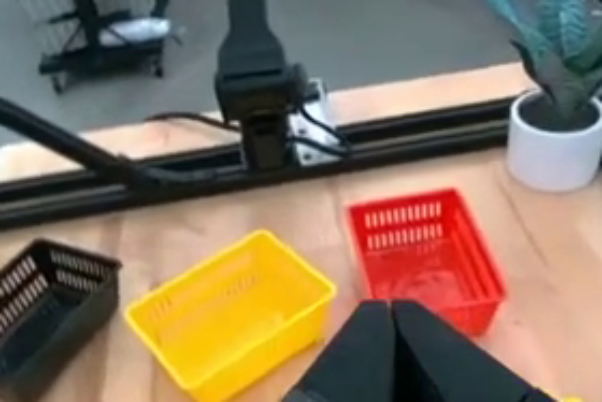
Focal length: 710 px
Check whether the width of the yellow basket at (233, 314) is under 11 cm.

No.

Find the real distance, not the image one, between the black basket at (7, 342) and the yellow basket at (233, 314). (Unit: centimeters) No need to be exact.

21

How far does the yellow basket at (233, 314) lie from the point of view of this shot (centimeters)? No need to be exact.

65

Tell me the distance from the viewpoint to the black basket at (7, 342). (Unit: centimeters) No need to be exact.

65

